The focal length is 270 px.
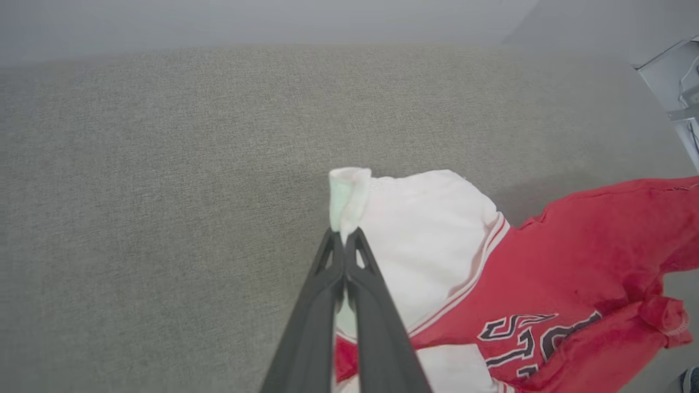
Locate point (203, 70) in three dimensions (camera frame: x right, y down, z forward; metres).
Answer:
(-0.149, -0.123, 0.275)

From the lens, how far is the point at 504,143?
326 millimetres

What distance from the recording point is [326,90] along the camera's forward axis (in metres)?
0.296

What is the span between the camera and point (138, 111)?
0.245 meters

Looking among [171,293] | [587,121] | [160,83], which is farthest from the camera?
[587,121]

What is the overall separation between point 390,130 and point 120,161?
0.254m

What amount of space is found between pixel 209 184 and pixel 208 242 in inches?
2.00

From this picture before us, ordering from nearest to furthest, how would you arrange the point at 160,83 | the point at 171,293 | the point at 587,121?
1. the point at 171,293
2. the point at 160,83
3. the point at 587,121

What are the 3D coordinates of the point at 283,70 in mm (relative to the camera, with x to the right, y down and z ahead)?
(-71, -131, 297)

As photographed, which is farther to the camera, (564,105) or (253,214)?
(564,105)

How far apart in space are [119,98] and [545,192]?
0.464 m

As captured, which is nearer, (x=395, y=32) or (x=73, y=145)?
(x=73, y=145)

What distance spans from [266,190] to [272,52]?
0.562 ft

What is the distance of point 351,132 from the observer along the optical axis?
280 mm

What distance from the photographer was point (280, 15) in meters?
0.417

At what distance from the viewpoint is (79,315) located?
0.598ft

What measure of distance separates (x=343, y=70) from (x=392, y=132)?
0.098 m

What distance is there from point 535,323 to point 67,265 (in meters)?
0.382

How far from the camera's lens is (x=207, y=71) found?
0.276 m

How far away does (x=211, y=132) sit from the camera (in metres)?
0.250

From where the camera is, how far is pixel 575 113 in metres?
0.400

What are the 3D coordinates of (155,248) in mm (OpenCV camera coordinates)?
(-150, 47, 206)
